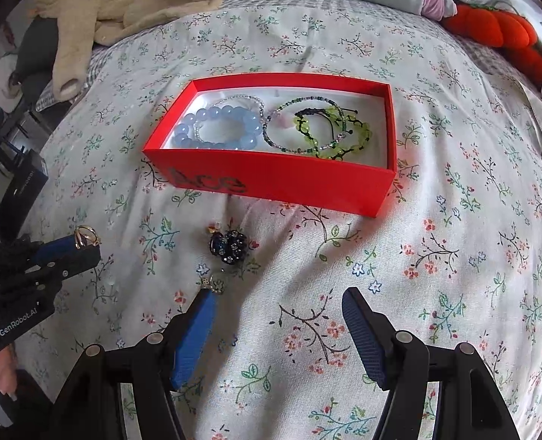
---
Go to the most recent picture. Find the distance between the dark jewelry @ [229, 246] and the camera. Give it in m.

The dark jewelry @ [229, 246] appears at a camera distance of 0.159 m.

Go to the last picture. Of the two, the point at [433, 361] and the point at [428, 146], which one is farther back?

Between the point at [433, 361] and the point at [428, 146], the one lying at greater depth is the point at [428, 146].

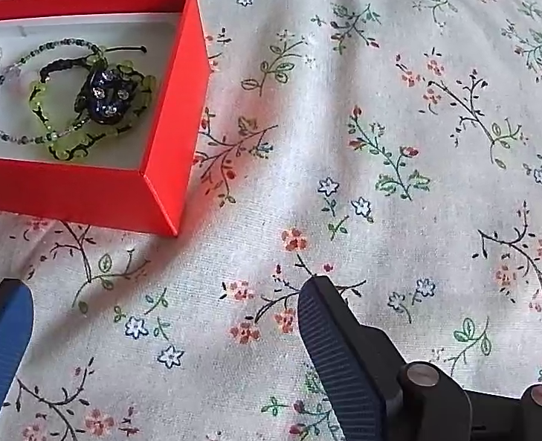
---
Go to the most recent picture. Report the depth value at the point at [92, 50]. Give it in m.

Along the camera's viewing axis, the point at [92, 50] is 0.181 m out.

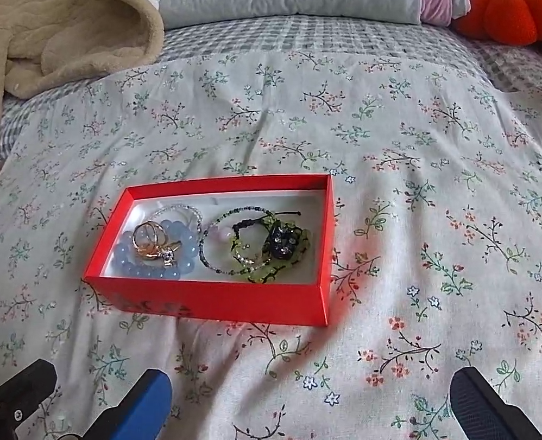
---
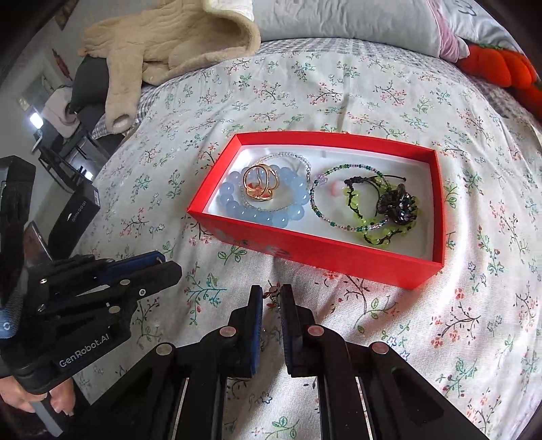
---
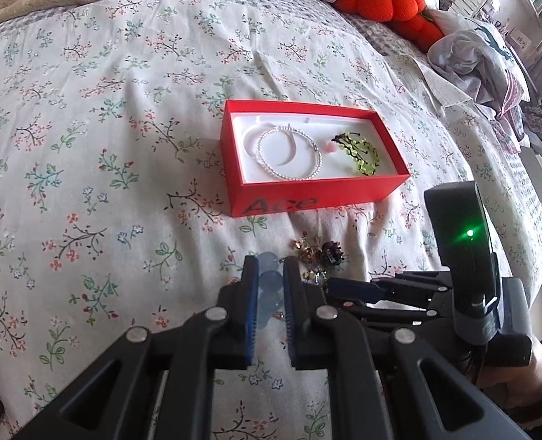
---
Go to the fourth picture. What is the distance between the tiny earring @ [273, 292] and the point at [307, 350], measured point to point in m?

From the tiny earring @ [273, 292] to the point at [307, 350] it is 0.099 m.

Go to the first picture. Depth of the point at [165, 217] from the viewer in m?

The point at [165, 217] is at a depth of 0.189 m.

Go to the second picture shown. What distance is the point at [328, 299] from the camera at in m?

The z-distance from the camera to the point at [328, 299] is 0.109 m.

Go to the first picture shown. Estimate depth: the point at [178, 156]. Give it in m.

The range from the camera to the point at [178, 156] is 0.152 m.

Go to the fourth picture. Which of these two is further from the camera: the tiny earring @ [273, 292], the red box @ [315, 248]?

Of the tiny earring @ [273, 292] and the red box @ [315, 248], the more remote from the camera is the tiny earring.

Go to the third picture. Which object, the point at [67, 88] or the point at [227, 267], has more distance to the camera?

Of the point at [67, 88] and the point at [227, 267], the camera is farther from the point at [67, 88].

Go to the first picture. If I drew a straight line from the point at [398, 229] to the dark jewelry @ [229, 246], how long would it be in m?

Taking depth into account, the point at [398, 229] and the dark jewelry @ [229, 246] are 0.122 m apart.

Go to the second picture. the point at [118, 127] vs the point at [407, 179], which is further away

Checking the point at [118, 127] against the point at [407, 179], the farther from the camera turns out to be the point at [407, 179].

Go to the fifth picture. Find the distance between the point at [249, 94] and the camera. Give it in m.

The point at [249, 94] has a depth from the camera of 0.293 m.

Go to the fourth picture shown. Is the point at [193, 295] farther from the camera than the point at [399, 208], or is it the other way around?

In terms of distance to the camera, between the point at [193, 295] and the point at [399, 208] the larger belongs to the point at [193, 295].

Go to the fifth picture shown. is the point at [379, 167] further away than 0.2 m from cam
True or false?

true

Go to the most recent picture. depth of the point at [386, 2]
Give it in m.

The camera's distance to the point at [386, 2] comes out to 0.532 m.

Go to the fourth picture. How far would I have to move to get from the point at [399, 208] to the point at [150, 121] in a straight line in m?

The point at [150, 121] lies at a distance from the point at [399, 208] of about 0.629 m.

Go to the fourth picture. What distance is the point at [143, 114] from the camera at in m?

Measured from the camera, the point at [143, 114] is 0.527 m away.

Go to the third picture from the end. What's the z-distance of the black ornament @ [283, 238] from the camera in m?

The distance from the camera to the black ornament @ [283, 238] is 0.218 m.

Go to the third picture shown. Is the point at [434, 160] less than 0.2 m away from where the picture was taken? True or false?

false

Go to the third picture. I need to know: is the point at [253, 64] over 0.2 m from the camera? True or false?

true

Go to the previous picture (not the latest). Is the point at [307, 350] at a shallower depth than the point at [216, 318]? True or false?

true

